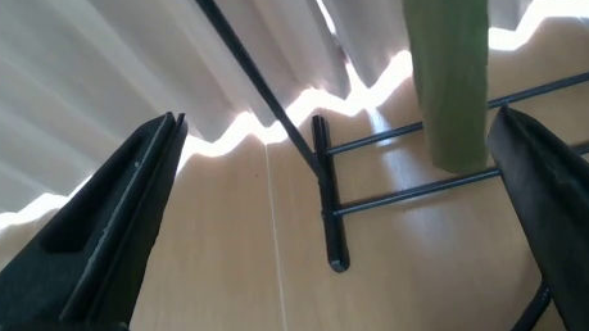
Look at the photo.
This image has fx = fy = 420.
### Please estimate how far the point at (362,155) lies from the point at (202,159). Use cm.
45.8

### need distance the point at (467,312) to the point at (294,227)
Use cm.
39.3

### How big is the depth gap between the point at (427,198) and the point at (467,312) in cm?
14.2

